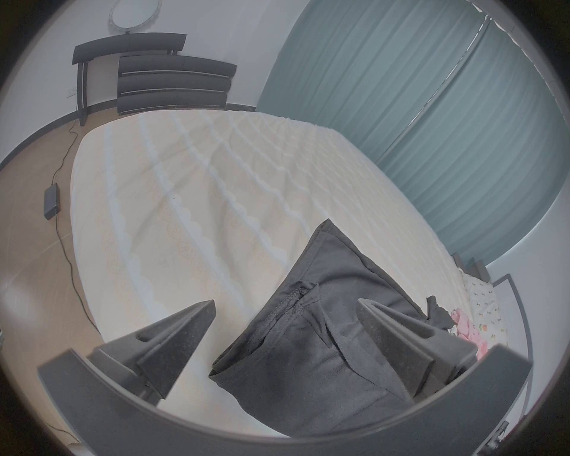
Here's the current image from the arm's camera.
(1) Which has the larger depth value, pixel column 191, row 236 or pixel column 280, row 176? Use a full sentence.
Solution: Comparing how far pixel column 191, row 236 and pixel column 280, row 176 are from the camera, the farther is pixel column 280, row 176.
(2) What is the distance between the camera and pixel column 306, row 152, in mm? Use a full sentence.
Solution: In camera coordinates, pixel column 306, row 152 has a depth of 469 millimetres.
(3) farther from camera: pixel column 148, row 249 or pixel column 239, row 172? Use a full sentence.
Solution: Between pixel column 148, row 249 and pixel column 239, row 172, the greater distance from the camera belongs to pixel column 239, row 172.
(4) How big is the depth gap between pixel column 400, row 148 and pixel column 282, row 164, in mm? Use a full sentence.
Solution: Measured from the camera, pixel column 400, row 148 sits behind pixel column 282, row 164 by 731 millimetres.
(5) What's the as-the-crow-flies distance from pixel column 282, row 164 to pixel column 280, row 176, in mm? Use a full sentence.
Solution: Pixel column 282, row 164 and pixel column 280, row 176 are 54 millimetres apart.
